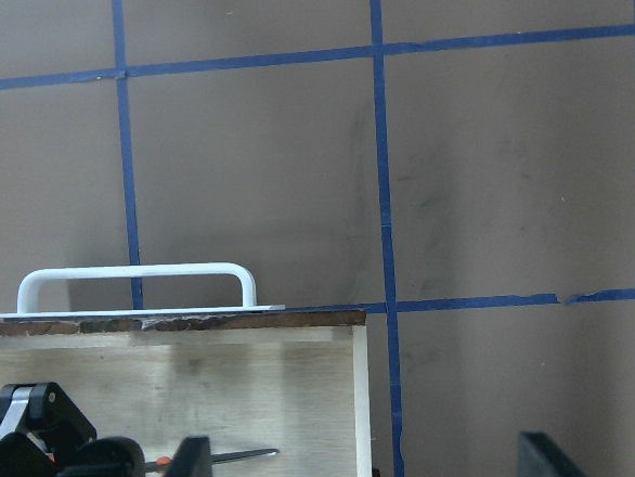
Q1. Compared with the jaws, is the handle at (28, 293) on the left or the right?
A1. left

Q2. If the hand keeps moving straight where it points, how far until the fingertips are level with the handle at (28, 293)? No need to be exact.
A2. Approx. 8 inches.

